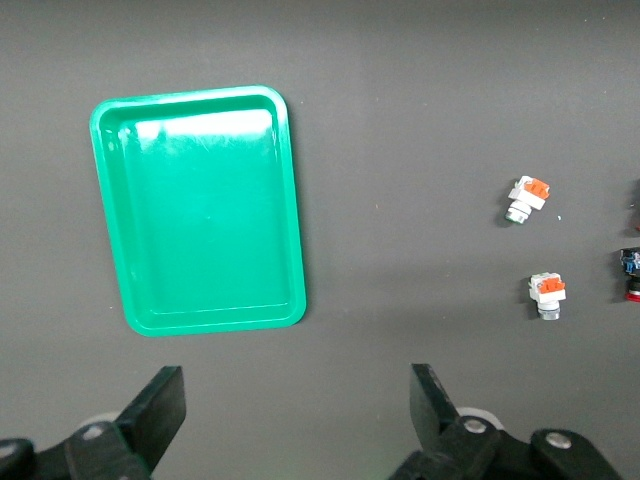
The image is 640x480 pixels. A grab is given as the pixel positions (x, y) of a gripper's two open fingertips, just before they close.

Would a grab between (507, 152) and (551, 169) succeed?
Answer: No

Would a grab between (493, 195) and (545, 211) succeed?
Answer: Yes

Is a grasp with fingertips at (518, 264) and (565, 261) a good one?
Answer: No

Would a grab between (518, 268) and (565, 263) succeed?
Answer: No

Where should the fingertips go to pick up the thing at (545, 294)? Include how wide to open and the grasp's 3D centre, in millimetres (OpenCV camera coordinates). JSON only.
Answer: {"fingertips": [[514, 294], [570, 292]], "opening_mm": 82, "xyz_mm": [322, 72, 566]}

